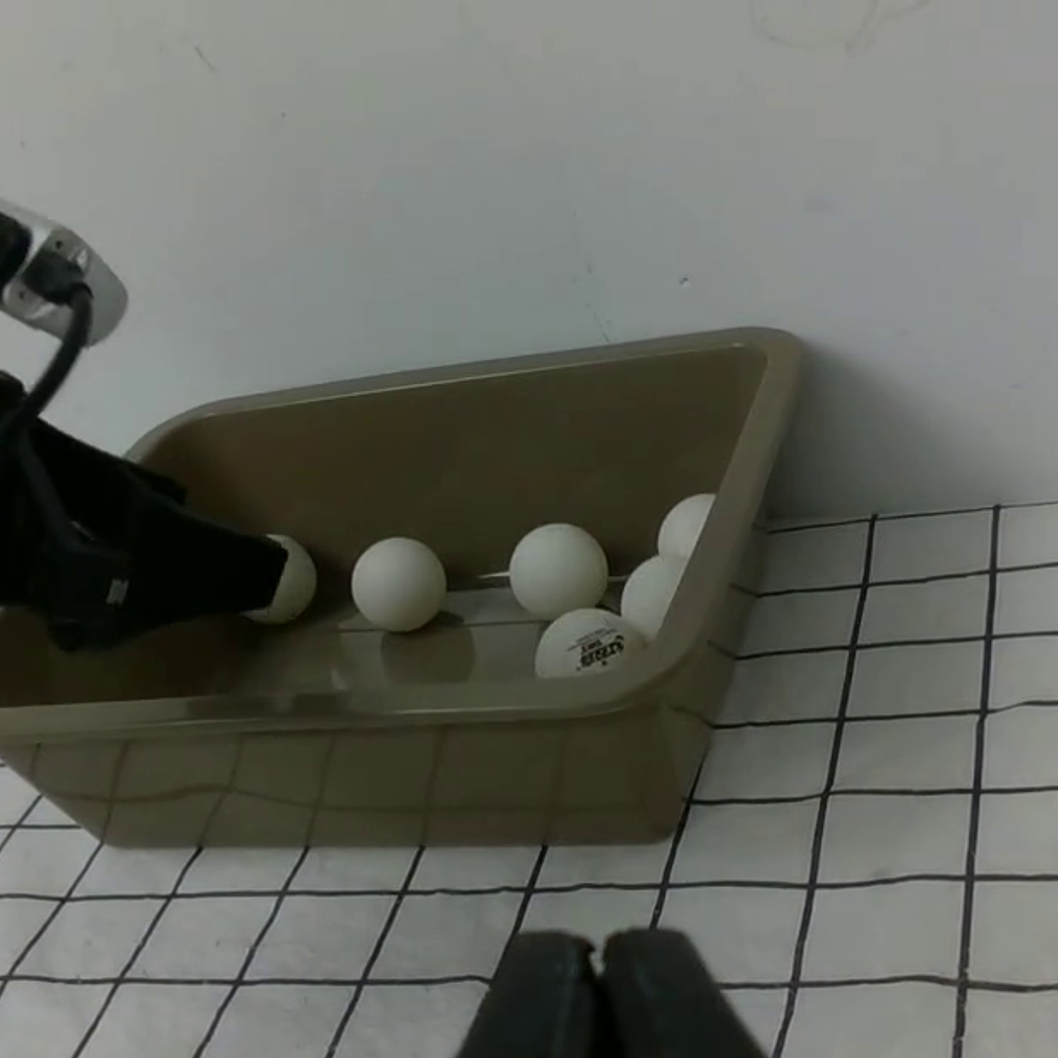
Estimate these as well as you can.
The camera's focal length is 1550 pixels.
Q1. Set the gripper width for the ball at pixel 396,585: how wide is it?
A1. 4 cm

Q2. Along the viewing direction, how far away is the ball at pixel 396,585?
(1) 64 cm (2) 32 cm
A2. 1

